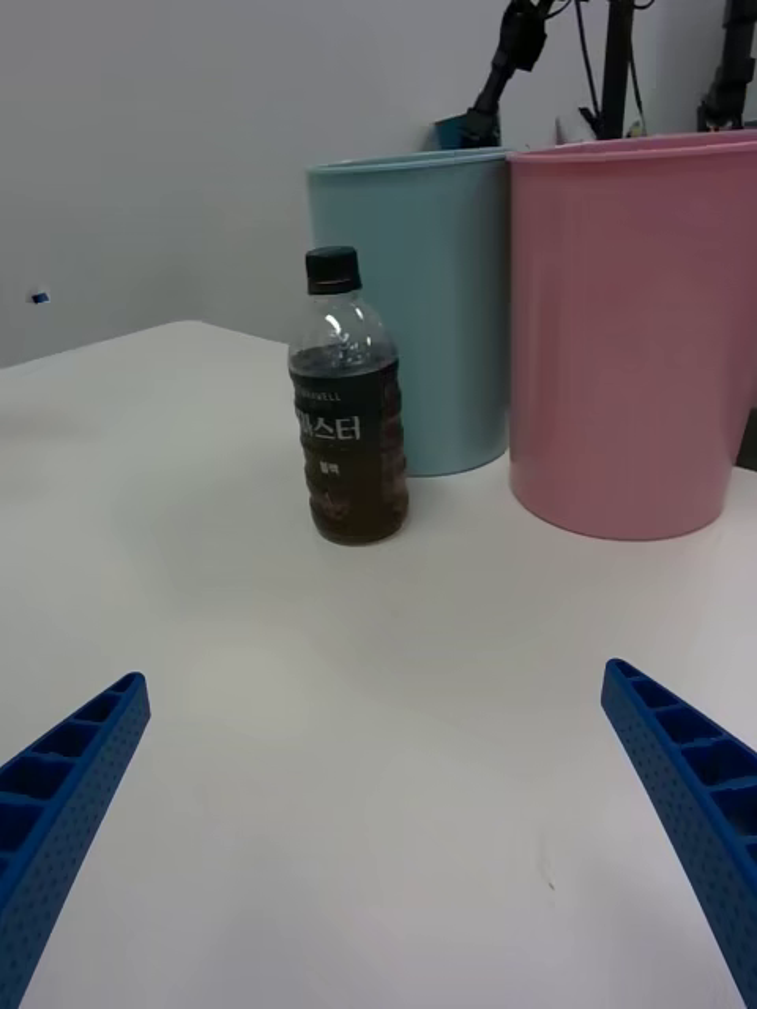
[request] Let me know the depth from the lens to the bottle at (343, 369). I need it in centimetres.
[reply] It's 35.4 cm away.
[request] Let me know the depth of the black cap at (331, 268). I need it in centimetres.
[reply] It's 34.1 cm away.
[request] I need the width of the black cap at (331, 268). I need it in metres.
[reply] Approximately 0.029 m.
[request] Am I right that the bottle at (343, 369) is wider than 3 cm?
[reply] Yep
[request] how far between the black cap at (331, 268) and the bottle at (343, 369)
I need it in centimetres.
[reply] Around 5.5 cm.
